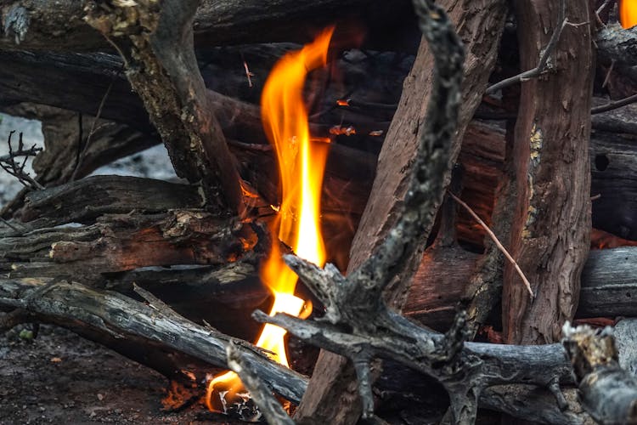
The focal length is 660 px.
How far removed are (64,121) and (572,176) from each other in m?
3.83

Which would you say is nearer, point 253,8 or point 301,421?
point 301,421

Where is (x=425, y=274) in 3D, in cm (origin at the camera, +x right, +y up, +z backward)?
(55, -32, -338)

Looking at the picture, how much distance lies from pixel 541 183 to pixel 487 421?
108cm

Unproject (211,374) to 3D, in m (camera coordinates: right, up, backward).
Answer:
(-0.57, -0.86, -3.54)

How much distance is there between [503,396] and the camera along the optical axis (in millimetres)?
2668

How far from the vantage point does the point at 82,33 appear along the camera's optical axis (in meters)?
2.95

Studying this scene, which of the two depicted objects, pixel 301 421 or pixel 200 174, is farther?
pixel 200 174

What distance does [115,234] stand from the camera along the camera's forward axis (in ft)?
10.5

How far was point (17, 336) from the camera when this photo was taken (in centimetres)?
422

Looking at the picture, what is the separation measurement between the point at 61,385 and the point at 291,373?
4.95ft

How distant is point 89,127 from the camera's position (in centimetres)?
508

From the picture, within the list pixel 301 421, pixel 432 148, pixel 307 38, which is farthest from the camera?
pixel 307 38

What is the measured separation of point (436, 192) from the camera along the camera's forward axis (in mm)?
1757

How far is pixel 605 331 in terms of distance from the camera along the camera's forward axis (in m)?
1.78

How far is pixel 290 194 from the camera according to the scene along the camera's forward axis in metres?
3.66

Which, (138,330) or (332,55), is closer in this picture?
(138,330)

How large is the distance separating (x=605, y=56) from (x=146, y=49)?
2075mm

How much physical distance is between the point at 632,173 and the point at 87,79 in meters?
3.08

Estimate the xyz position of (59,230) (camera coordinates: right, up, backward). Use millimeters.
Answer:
(-1272, -90, -3246)

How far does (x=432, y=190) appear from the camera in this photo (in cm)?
174

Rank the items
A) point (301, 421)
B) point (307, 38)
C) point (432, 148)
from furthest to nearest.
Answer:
point (307, 38) → point (301, 421) → point (432, 148)

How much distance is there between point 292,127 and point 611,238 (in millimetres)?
1910
